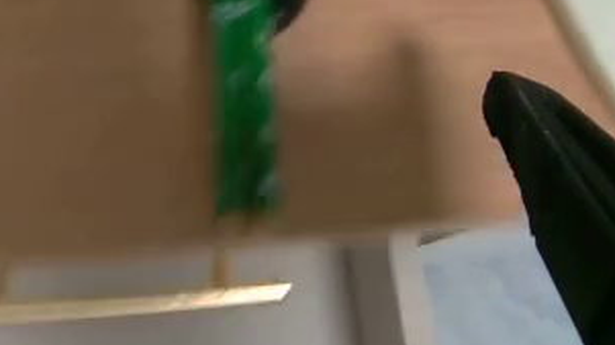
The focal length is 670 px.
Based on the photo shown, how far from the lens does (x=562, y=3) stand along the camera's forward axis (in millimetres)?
199

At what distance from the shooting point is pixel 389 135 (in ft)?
0.62

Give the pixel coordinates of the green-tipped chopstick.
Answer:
[235,74]

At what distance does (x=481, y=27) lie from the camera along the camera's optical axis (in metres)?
0.20

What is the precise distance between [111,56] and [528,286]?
0.86 m

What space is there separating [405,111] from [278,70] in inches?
1.44

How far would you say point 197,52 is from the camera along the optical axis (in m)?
0.18

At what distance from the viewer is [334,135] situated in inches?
7.36

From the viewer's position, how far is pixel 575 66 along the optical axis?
200 millimetres

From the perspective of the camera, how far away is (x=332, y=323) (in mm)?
561

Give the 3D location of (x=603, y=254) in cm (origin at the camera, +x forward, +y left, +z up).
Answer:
(9.6, -3.8, -1.0)

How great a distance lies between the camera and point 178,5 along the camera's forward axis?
0.617ft

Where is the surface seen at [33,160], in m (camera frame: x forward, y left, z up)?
(0.171, 0.073, 0.003)

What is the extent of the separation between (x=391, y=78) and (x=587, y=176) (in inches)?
3.75

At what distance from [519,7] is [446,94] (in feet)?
0.11
